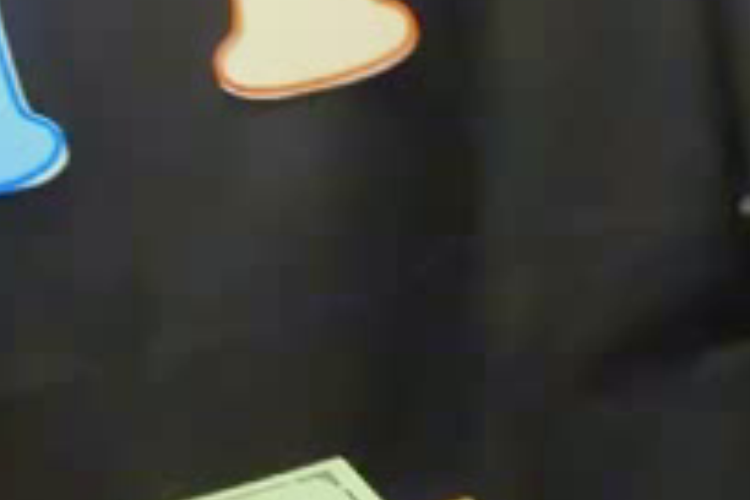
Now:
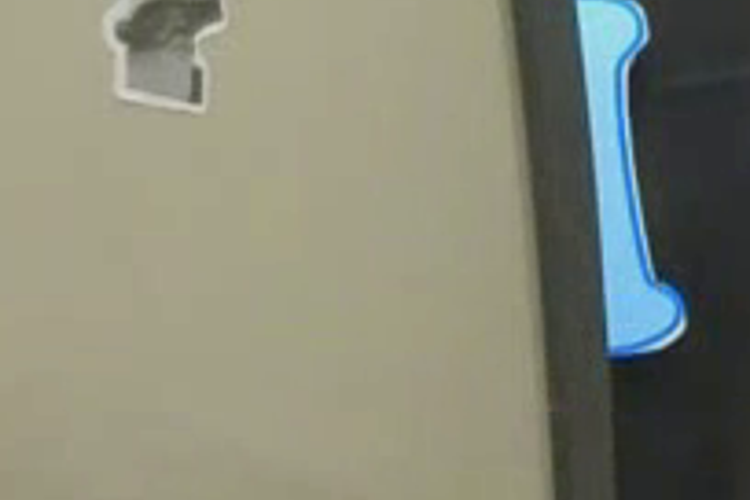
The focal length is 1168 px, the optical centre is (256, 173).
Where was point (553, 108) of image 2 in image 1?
out of view
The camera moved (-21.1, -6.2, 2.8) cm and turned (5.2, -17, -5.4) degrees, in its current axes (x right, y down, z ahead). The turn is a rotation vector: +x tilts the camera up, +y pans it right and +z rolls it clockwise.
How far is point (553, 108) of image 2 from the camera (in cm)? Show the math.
Same point in image 1: out of view, so can't triangulate
Depth by eye ≈ 37.3 cm
